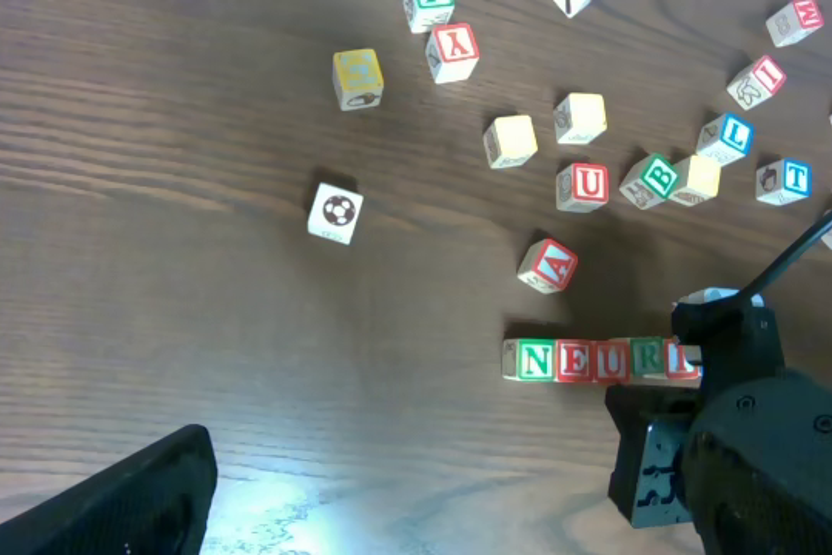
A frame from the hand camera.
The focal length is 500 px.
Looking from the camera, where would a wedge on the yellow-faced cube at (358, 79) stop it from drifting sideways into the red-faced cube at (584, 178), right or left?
right

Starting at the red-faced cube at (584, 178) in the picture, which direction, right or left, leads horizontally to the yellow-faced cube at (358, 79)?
left

